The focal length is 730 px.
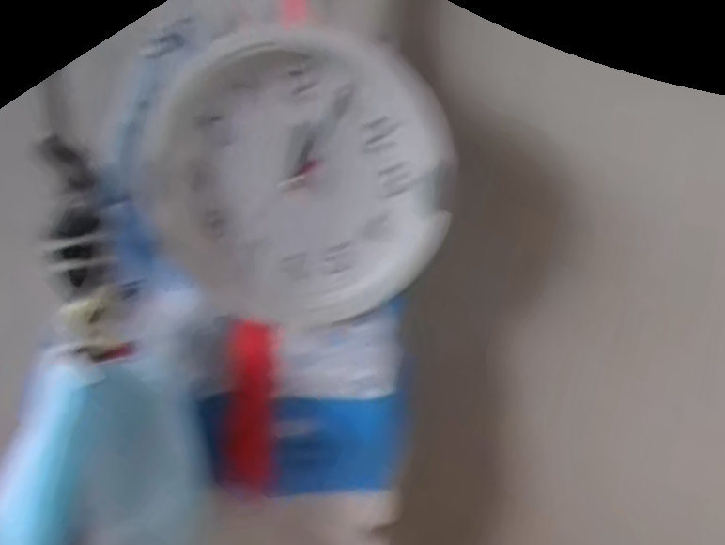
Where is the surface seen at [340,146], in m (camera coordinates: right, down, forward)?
(-0.012, -0.068, 0.394)

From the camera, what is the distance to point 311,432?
0.432 meters

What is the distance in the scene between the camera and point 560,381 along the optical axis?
1.811 feet

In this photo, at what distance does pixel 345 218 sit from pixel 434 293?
0.120 meters

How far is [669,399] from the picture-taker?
57.3 centimetres

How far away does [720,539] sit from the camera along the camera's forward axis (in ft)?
1.805

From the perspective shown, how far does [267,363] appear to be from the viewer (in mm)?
425

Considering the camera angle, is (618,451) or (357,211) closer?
(357,211)

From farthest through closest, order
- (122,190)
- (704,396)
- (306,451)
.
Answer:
(704,396), (306,451), (122,190)

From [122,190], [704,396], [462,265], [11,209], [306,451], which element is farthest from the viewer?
[704,396]

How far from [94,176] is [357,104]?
139mm

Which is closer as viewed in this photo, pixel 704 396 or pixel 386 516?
pixel 386 516

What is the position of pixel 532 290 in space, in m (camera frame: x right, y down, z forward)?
(0.128, 0.014, 0.550)

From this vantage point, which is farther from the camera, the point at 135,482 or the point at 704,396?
the point at 704,396

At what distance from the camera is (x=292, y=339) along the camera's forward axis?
42.7 cm

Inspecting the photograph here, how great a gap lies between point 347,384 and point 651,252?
0.304m

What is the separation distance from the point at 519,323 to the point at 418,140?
0.205 metres

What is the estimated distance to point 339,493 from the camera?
430mm

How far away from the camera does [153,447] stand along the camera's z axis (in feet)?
1.187

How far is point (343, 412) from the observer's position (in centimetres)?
42.9

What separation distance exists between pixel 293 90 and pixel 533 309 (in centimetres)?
26.0

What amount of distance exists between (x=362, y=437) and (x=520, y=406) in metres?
0.155

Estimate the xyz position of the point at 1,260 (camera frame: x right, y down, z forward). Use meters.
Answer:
(-0.164, -0.005, 0.334)
